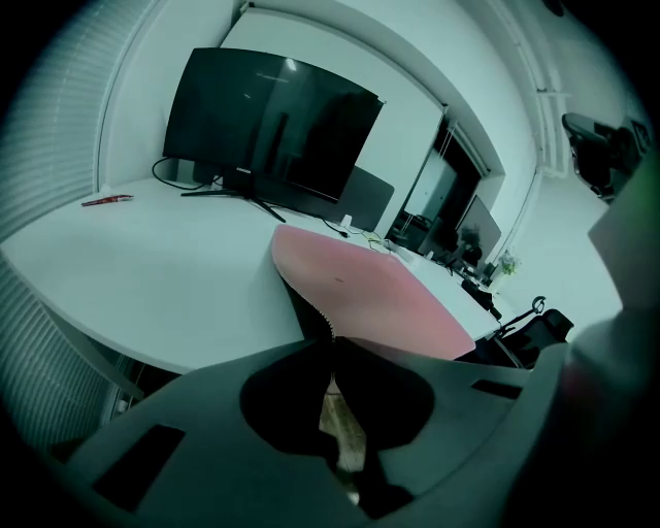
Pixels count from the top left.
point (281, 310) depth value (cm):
18.8
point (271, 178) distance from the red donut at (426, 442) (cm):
not in view
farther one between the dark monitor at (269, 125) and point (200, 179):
point (200, 179)
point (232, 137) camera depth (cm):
33.6
